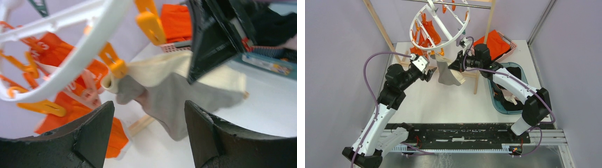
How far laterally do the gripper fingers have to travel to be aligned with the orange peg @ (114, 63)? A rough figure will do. About 4 centimetres left.
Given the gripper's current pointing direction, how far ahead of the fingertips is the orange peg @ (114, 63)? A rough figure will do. About 4 centimetres, forward only.
